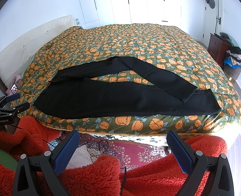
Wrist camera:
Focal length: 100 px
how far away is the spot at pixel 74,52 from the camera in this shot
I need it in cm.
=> Looks like 89.4 centimeters.
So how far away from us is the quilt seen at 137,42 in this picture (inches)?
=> The camera is 30.3 inches from the quilt seen at 137,42.
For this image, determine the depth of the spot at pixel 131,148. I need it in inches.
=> The camera is 27.3 inches from the spot at pixel 131,148.
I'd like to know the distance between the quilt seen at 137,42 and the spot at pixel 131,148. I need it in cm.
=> That's roughly 85.1 centimeters.
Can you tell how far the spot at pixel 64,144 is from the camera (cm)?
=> It's roughly 7.6 centimeters from the lens.
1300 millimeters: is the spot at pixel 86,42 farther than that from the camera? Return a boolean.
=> False
